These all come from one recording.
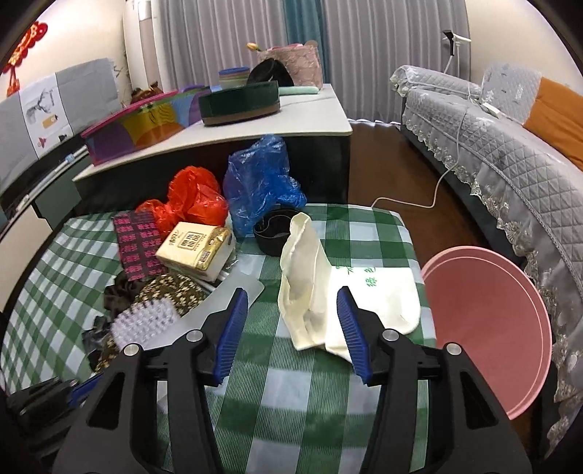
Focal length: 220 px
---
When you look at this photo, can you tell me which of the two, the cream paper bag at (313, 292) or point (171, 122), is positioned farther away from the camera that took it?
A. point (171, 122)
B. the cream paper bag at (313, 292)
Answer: A
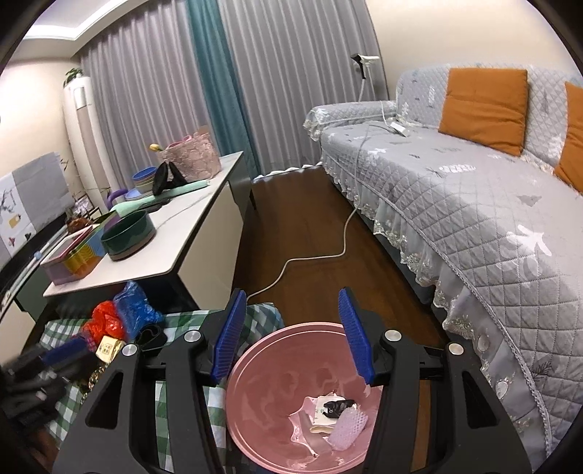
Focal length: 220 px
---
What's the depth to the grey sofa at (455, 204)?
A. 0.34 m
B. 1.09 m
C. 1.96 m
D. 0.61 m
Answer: A
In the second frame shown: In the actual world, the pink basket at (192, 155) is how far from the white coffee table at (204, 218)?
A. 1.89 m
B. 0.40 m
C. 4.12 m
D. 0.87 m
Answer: B
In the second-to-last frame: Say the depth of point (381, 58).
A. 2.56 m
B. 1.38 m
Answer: B
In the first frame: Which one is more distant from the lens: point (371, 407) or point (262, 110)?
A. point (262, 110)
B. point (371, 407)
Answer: A
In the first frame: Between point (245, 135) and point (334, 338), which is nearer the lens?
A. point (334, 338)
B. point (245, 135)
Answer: A
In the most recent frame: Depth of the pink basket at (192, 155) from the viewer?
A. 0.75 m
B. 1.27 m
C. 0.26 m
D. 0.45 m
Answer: A
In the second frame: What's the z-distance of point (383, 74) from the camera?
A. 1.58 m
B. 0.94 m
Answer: A
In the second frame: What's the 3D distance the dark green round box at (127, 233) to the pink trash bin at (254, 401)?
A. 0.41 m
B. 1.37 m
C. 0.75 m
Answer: A
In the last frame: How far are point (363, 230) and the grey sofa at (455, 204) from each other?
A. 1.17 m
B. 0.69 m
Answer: B
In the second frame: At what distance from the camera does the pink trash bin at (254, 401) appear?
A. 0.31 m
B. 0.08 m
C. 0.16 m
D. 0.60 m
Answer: A
